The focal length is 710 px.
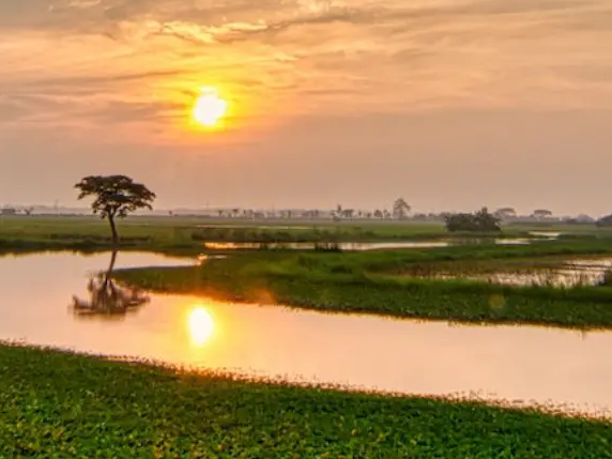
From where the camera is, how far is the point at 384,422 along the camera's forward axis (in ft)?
48.8

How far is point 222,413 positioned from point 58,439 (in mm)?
3463

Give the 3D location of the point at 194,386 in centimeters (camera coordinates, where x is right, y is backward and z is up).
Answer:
(-276, -1764, -388)

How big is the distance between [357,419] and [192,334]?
13899mm

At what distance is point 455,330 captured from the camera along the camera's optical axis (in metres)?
29.6

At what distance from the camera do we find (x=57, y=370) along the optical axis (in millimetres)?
19085

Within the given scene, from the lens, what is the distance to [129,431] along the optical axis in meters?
13.8

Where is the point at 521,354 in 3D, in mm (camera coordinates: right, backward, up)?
(7474, -24839, -4345)

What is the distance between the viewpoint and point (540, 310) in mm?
32828

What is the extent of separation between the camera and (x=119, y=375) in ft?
61.6

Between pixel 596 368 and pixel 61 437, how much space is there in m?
16.8

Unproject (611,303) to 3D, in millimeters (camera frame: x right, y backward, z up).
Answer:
(14447, -33868, -3498)

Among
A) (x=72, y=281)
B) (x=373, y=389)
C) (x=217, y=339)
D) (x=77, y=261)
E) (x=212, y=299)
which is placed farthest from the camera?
(x=77, y=261)

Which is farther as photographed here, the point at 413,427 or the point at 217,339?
the point at 217,339

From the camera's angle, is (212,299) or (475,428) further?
(212,299)

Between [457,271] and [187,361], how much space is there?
3186cm

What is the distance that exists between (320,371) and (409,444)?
27.2 feet

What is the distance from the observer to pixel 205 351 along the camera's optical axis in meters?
24.3

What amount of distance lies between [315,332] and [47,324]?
11.3m

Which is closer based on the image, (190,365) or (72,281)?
(190,365)

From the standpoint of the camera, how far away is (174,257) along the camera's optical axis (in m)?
67.4

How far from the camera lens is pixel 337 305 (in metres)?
35.2

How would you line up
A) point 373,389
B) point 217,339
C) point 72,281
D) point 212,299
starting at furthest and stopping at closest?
point 72,281, point 212,299, point 217,339, point 373,389
